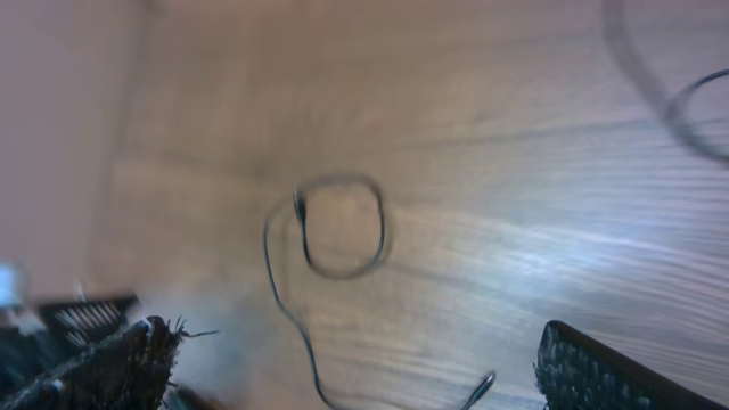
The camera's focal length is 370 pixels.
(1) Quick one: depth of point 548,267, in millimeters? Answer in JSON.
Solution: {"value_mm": 373}
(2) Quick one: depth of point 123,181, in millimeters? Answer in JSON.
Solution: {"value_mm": 849}
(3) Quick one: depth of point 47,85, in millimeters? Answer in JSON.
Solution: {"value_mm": 773}
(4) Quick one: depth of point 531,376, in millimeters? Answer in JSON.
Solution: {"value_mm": 365}
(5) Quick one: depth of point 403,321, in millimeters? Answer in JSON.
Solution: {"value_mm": 442}
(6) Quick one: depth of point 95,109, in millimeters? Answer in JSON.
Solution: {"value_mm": 849}
